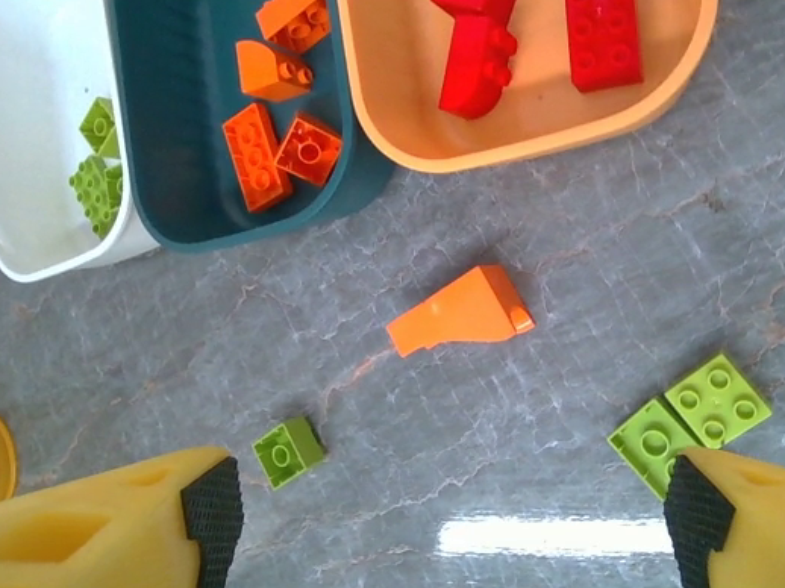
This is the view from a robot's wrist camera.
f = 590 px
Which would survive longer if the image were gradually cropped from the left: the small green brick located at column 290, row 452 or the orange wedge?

the orange wedge

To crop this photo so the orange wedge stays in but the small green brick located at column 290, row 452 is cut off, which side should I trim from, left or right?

left

